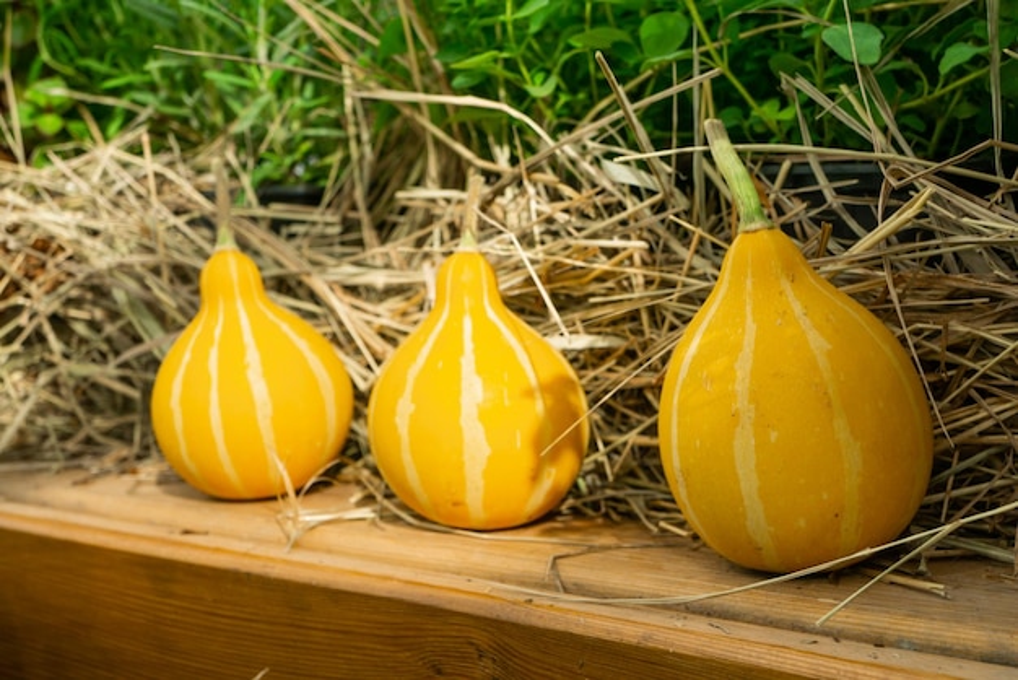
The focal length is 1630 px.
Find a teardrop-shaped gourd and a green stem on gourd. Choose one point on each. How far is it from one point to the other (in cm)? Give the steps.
Teardrop-shaped gourd: pixel (789, 407), depth ≈ 53.3 cm
Green stem on gourd: pixel (737, 179), depth ≈ 54.8 cm
Difference in the image plane ≈ 7.7 cm
Depth difference = 54.8 − 53.3 = 1.5 cm
Straight-line distance = √(difference in the image plane² + depth difference²) = √(7.7² + 1.5²) = 7.8 cm
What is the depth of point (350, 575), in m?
0.609
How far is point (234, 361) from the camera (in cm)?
70.5
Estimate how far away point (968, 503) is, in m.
0.593
